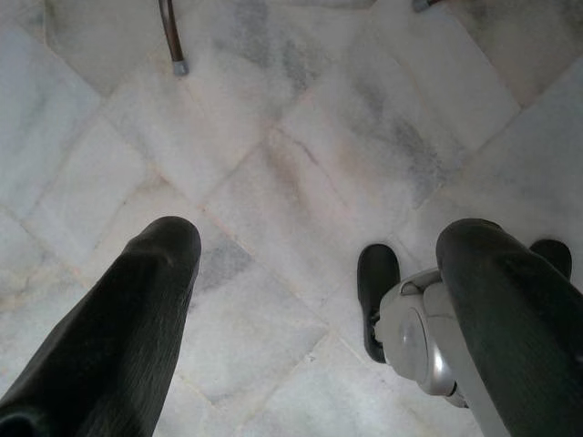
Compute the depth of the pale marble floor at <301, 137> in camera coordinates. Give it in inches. 25.0 inches
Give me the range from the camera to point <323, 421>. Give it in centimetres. 62.6 centimetres
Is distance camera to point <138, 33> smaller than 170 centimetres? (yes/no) yes
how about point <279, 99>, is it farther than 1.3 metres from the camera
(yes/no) no
